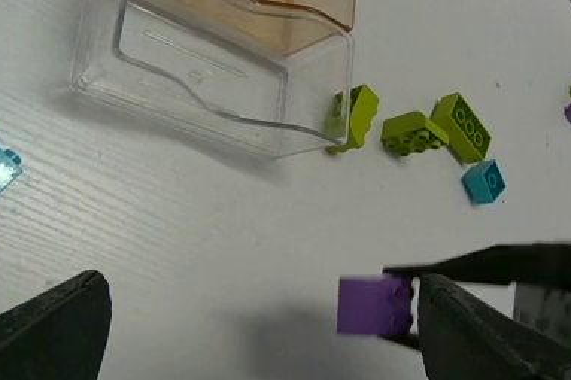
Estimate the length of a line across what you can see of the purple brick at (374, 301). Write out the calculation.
Physical size ≈ 3.1 cm
Opposite edges: (374, 277), (374, 336)
Size in the image = 336 − 277 = 59 px
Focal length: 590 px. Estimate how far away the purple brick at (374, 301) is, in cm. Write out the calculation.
Distance from the camera = focal length × physical size ÷ size in the image = 590 × 3.1 ÷ 59 = 31.0 cm
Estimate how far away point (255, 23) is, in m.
0.388
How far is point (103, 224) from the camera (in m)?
0.336
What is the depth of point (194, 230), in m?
0.374
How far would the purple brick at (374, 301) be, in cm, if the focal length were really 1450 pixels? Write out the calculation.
Distance from the camera = focal length × physical size ÷ size in the image = 1450 × 3.1 ÷ 59 = 76.2 cm
